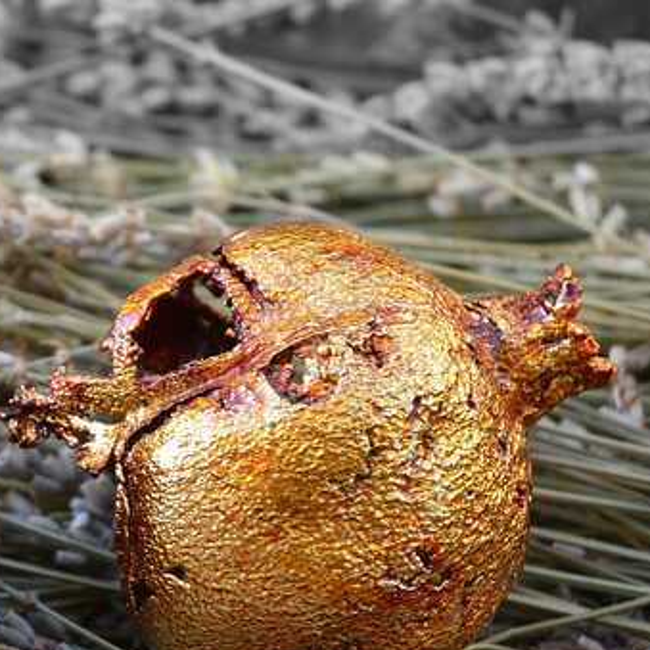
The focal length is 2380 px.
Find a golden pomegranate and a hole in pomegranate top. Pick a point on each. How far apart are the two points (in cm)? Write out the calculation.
Golden pomegranate: pixel (319, 455), depth: about 25.8 cm
Hole in pomegranate top: pixel (185, 328), depth: about 29.6 cm
Offset in the image plane: about 2.1 cm
Depth offset = 29.6 - 25.8 = 3.8 cm
Distance = sqrt(offset in the image plane^2 + depth offset^2) = sqrt(2.1^2 + 3.8^2) = 4.3 cm
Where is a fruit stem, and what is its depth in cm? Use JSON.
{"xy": [541, 342], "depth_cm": 26.8}
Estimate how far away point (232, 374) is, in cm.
26.4
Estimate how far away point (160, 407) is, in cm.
26.7
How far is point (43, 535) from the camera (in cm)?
30.0
